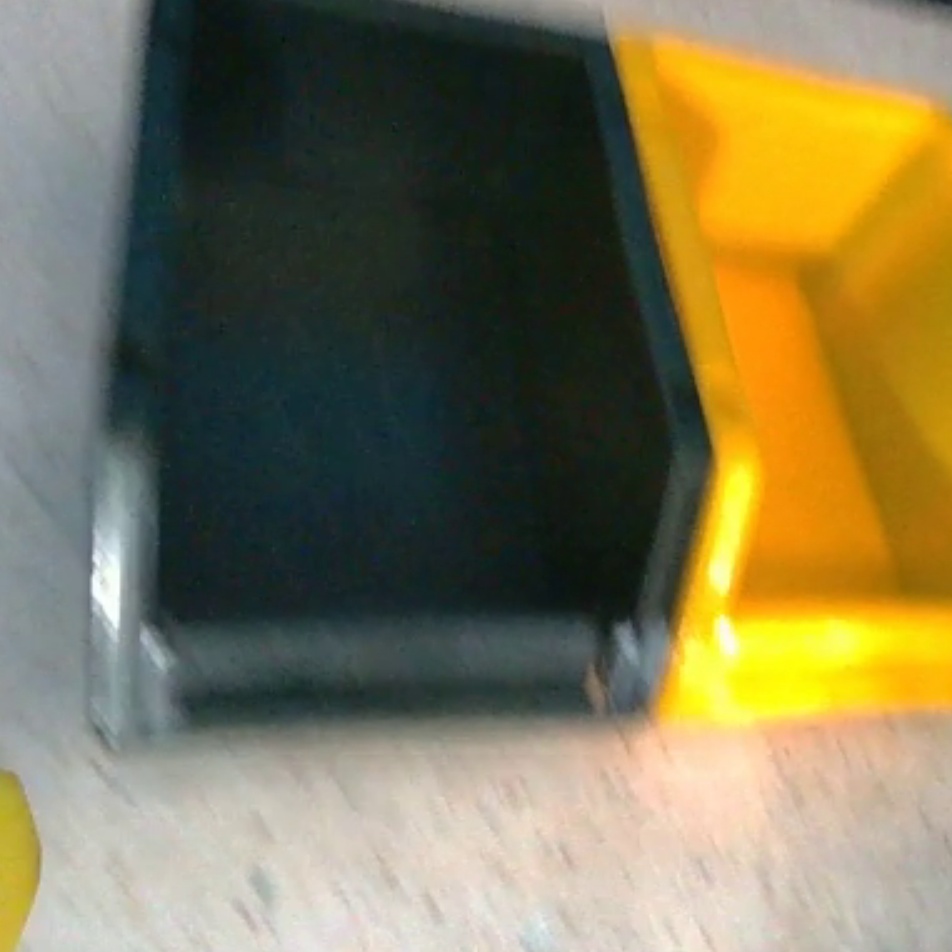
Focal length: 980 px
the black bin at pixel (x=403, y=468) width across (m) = 0.12
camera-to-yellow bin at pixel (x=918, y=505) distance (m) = 0.30
